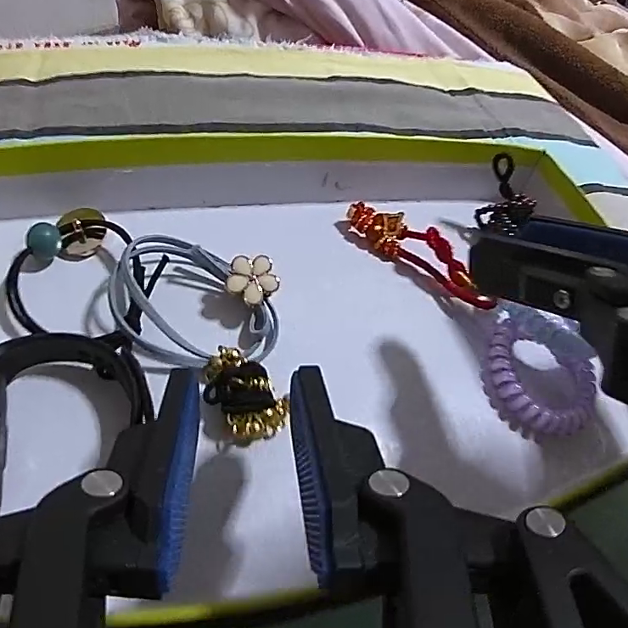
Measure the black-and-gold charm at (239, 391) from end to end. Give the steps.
True size ≈ 2.8 cm
Edges: (213, 357), (273, 435)
Size in pixels = √((273 - 213)² + (435 - 357)²) = 98 px
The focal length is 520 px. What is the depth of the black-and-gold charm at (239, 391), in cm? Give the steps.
Depth = focal length · true size / size in pixels = 520 · 2.8 / 98 = 14.9 cm
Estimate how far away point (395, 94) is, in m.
0.300
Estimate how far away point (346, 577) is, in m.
0.064
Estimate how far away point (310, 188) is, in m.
0.216
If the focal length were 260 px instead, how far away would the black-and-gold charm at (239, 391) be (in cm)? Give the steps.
Depth = focal length · true size / size in pixels = 260 · 2.8 / 98 = 7.4 cm
